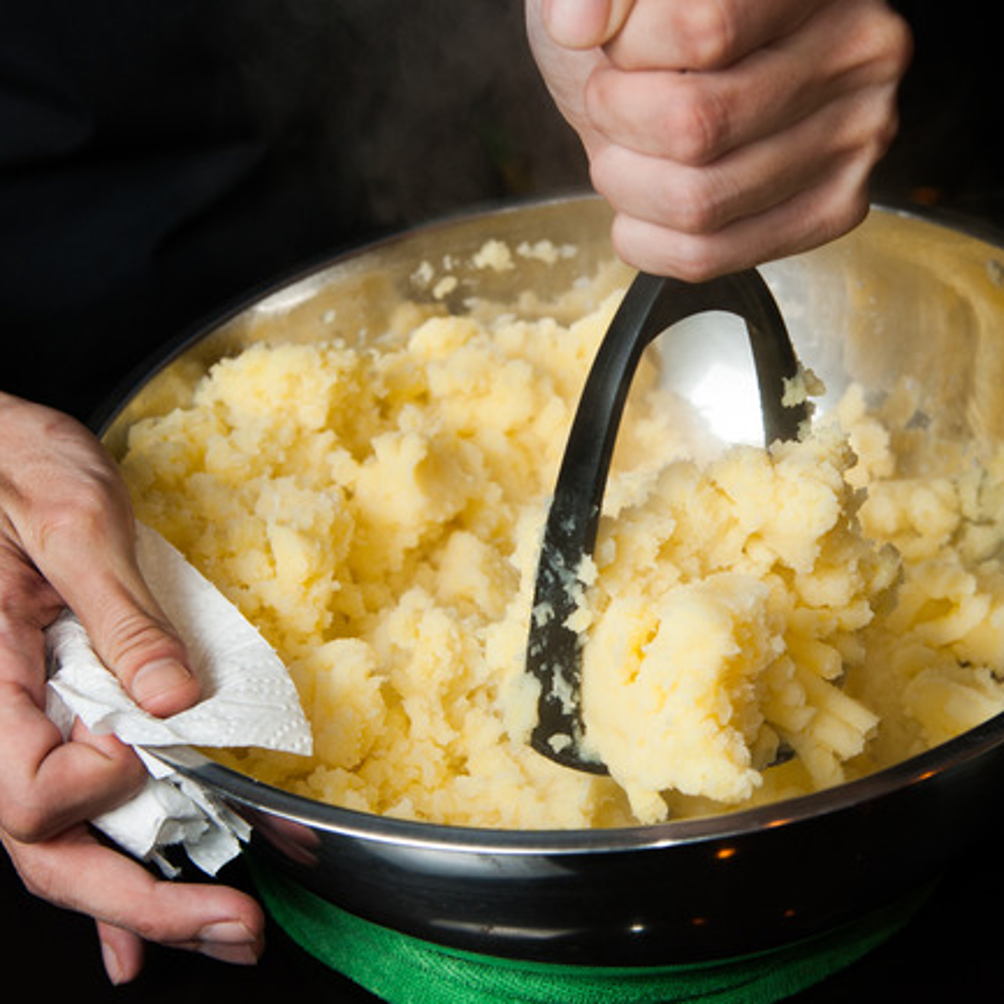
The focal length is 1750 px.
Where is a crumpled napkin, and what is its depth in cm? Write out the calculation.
Position in the image: (214, 719)
Edge pixels: (158, 534), (200, 868)
Size in the image = √((200 - 158)² + (868 - 534)²) = 337 px
Actual size ≈ 9.6 cm
Depth = focal length × actual size / size in the image = 1750 × 9.6 / 337 = 49.9 cm
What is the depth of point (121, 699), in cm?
47.9
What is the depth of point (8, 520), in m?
0.519
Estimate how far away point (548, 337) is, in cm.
67.9
